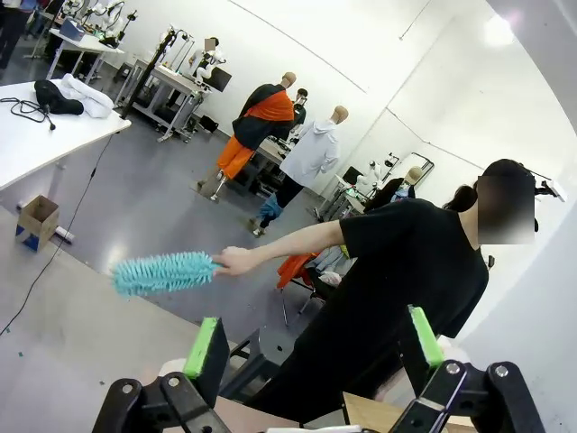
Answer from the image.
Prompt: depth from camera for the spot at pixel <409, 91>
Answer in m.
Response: approximately 5.51 metres

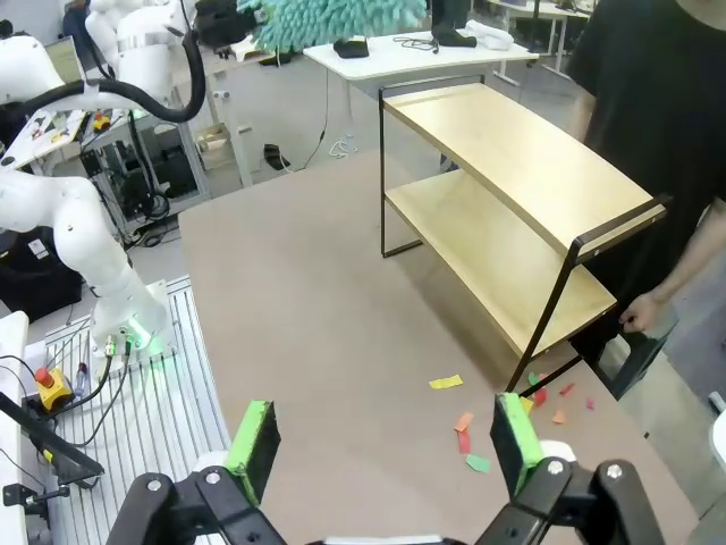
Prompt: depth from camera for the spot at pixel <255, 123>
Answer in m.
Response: approximately 3.17 metres

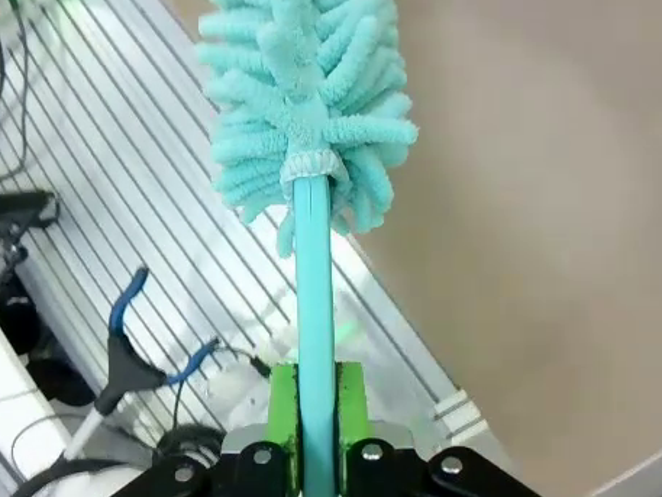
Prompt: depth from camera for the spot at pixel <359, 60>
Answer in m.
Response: approximately 0.13 metres

